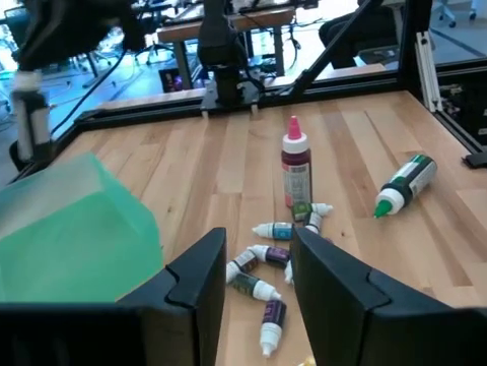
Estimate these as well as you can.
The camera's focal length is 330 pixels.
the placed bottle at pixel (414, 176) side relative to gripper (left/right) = right
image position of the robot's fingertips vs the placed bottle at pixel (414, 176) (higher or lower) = lower
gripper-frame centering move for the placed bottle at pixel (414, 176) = right by 20.3 centimeters, then down by 6.4 centimeters
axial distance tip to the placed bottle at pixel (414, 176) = 26.6 centimeters
